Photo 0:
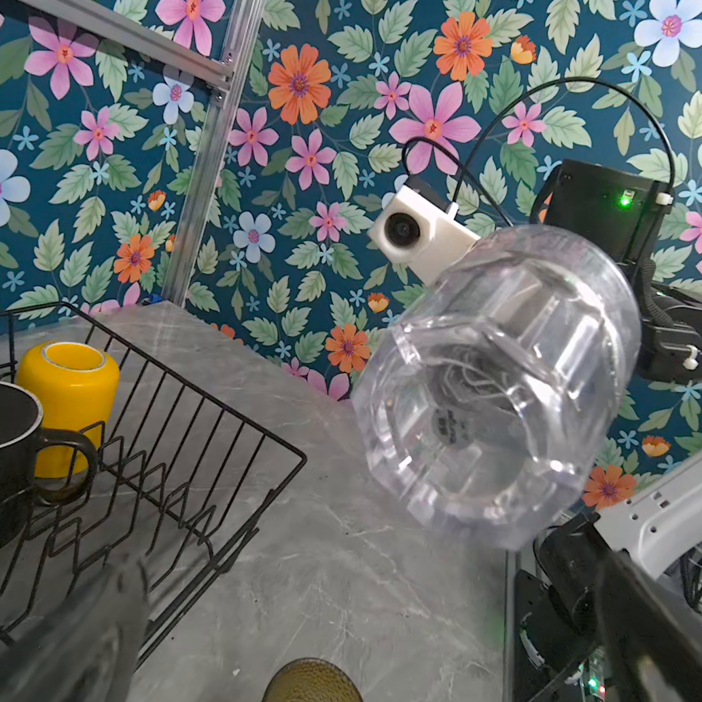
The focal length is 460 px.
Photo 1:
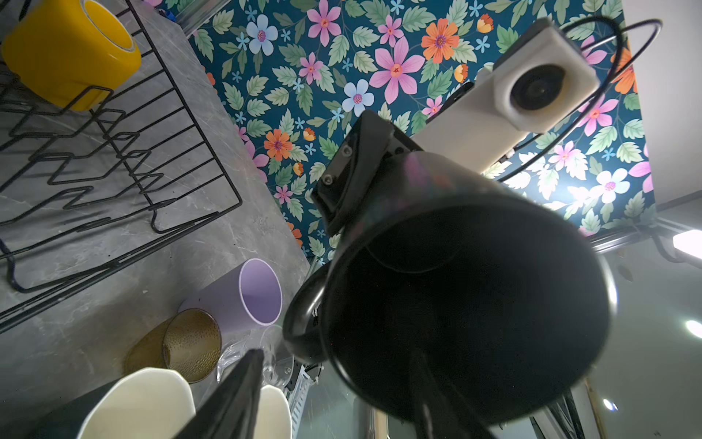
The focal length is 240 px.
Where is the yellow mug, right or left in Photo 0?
left

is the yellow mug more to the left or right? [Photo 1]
left

